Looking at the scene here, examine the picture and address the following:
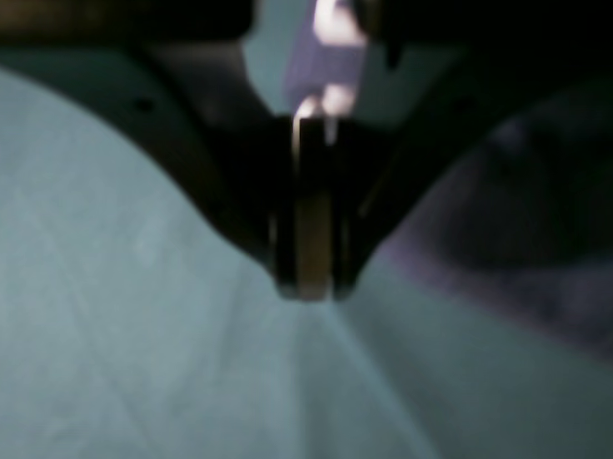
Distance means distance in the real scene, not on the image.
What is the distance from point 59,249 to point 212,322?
101mm

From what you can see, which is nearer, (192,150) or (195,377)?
(192,150)

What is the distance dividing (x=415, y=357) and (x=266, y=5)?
17.7 cm

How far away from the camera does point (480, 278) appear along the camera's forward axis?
0.642 ft

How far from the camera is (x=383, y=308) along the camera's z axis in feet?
0.708

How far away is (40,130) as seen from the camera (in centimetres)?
24.7

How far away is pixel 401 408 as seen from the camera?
0.224 m

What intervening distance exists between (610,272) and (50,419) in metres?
0.320

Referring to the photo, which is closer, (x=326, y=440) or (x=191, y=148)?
(x=191, y=148)

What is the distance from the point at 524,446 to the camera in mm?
212

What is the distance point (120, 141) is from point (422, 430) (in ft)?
0.700

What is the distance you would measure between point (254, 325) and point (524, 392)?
13.3 centimetres

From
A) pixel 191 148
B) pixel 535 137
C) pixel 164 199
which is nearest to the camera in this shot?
pixel 191 148

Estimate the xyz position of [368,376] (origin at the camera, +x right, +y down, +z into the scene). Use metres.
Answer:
(0.031, 0.074, 0.225)

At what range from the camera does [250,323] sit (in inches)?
9.30

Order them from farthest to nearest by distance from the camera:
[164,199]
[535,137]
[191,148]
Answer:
[164,199] > [535,137] > [191,148]

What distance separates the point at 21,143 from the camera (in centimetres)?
25.1

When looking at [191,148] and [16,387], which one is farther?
[16,387]

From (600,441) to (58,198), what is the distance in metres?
0.297

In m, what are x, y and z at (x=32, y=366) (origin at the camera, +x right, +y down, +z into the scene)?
(-0.172, 0.086, 0.281)

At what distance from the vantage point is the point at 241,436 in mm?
252

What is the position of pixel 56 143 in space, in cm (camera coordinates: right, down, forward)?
(-13.6, -4.7, 24.5)

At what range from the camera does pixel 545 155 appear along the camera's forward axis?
179 millimetres
